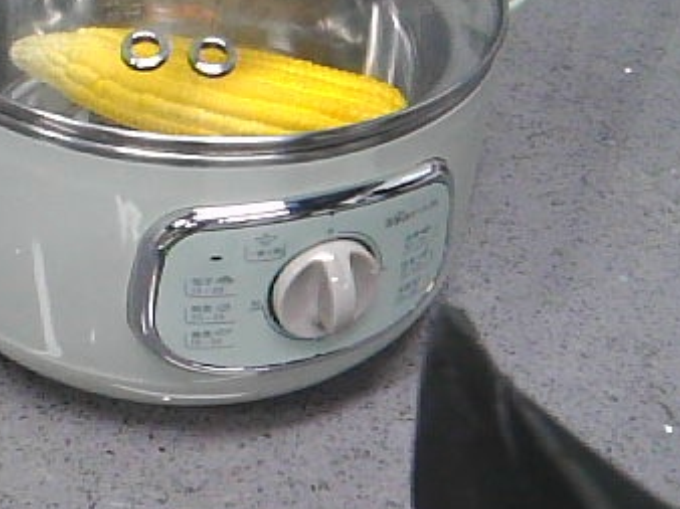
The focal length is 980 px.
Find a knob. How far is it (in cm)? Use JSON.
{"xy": [326, 288], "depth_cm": 32.3}
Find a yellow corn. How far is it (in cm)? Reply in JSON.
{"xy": [276, 93], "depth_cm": 40.8}
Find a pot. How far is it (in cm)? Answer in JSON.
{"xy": [133, 262], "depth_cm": 32.1}
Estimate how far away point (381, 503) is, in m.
0.364
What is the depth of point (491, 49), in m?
0.357
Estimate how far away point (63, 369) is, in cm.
36.1
